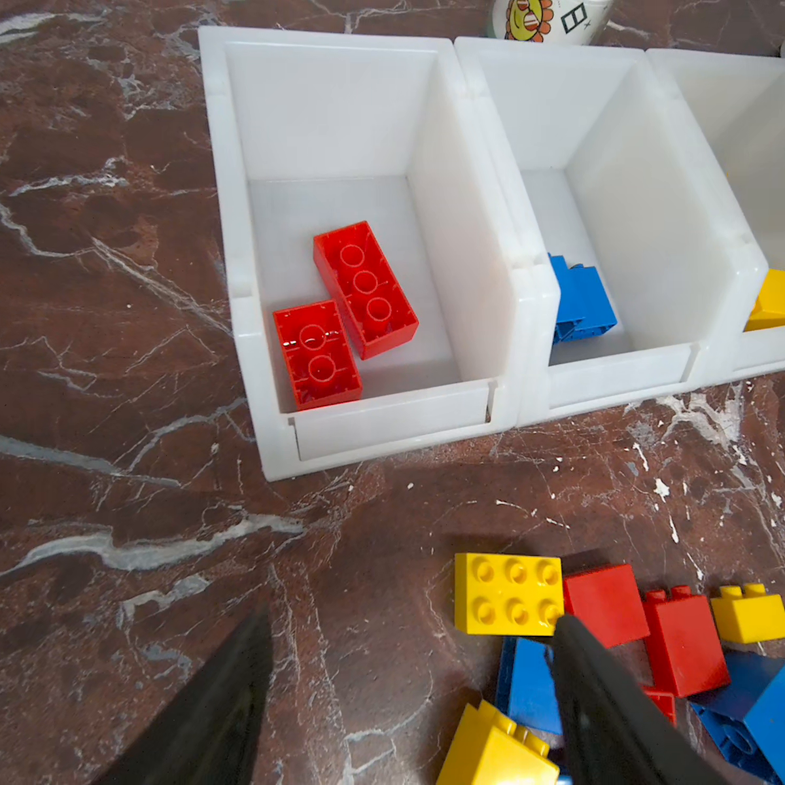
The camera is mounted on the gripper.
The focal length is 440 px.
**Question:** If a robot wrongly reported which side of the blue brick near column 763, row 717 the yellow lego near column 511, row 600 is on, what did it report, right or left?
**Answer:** Right.

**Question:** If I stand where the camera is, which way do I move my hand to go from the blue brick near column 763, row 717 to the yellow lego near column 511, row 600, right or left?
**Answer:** Left.

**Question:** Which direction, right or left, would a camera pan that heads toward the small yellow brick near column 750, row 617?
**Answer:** Right.

